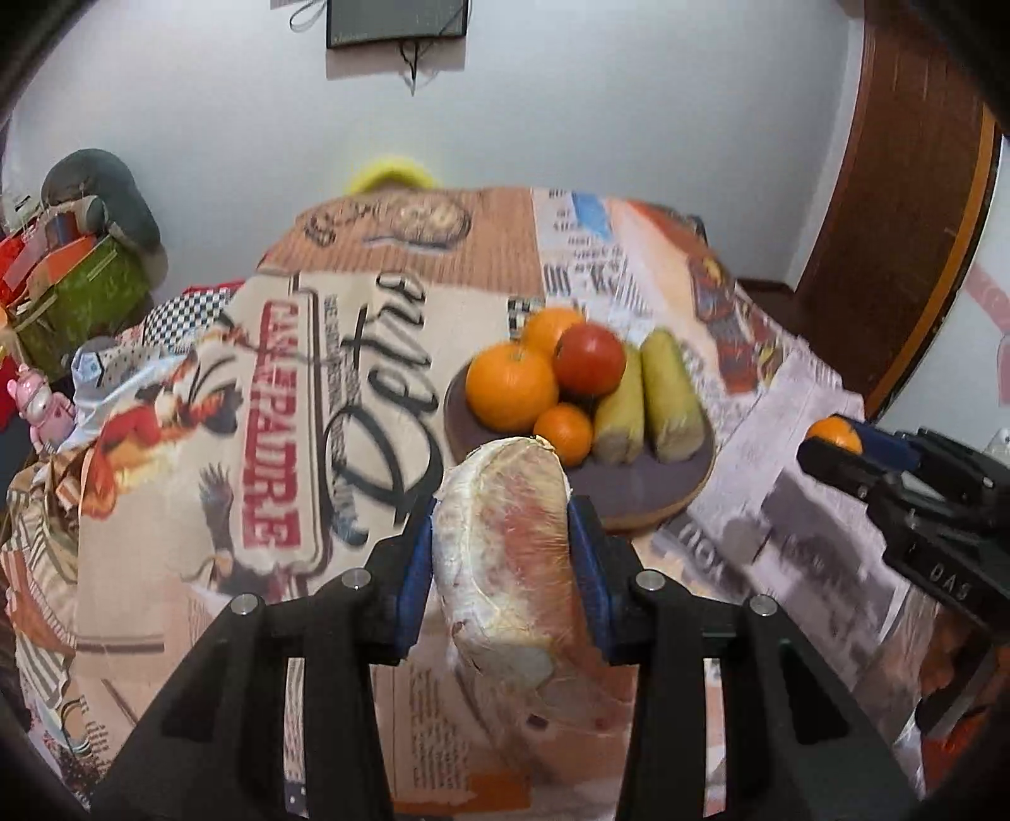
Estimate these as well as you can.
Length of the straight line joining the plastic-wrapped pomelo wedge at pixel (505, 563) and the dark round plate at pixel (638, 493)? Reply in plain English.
A straight line from the plastic-wrapped pomelo wedge at pixel (505, 563) to the dark round plate at pixel (638, 493) would be 5.9 in long.
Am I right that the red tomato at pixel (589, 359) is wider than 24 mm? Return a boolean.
True
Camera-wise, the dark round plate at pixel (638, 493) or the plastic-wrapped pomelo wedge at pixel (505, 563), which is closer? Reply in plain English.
In the depth comparison of the dark round plate at pixel (638, 493) and the plastic-wrapped pomelo wedge at pixel (505, 563), the closer one is the plastic-wrapped pomelo wedge.
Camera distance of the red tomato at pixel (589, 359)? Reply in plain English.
The depth of the red tomato at pixel (589, 359) is 9.1 in.
